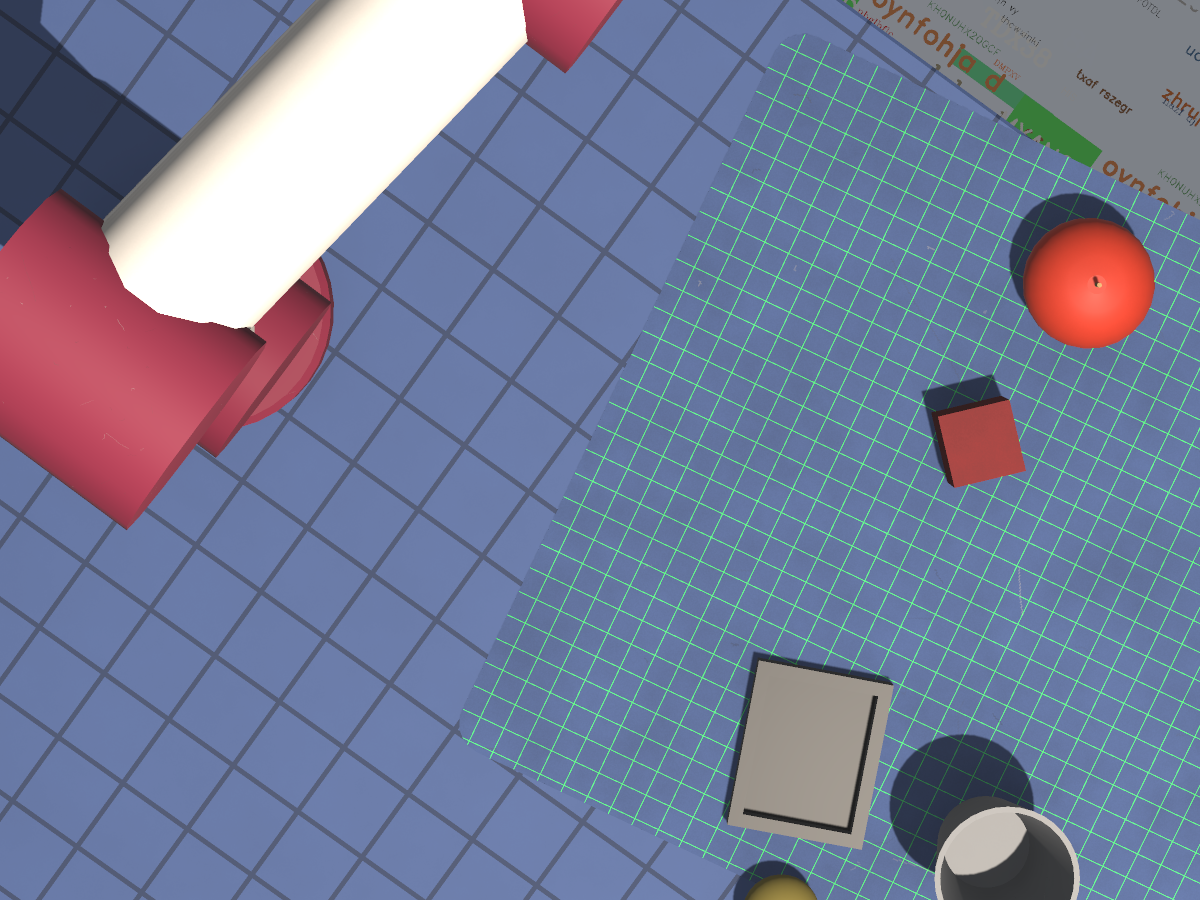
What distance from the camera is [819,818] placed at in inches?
82.48

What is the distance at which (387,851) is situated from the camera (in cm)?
209.8

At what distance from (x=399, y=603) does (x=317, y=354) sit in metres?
0.149

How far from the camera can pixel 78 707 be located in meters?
2.092

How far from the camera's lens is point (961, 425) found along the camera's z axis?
2044 mm

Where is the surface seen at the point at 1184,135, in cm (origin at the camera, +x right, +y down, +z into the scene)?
(45.0, -24.2, 291.2)

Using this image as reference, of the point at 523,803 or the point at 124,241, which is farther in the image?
the point at 523,803

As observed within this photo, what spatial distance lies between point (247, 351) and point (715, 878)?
63.2cm

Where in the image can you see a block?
(978,441)

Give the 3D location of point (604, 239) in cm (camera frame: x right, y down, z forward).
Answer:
(0.2, -11.5, 207.6)

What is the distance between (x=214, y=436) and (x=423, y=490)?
202 mm

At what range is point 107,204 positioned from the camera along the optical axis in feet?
6.802

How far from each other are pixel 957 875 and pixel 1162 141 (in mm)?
972

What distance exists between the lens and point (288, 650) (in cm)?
209.0

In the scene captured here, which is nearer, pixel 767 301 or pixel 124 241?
pixel 124 241

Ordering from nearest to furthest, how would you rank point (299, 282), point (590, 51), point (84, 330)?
1. point (84, 330)
2. point (299, 282)
3. point (590, 51)

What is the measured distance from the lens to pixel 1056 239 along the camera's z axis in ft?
6.652

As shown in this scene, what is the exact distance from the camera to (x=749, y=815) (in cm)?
208.3
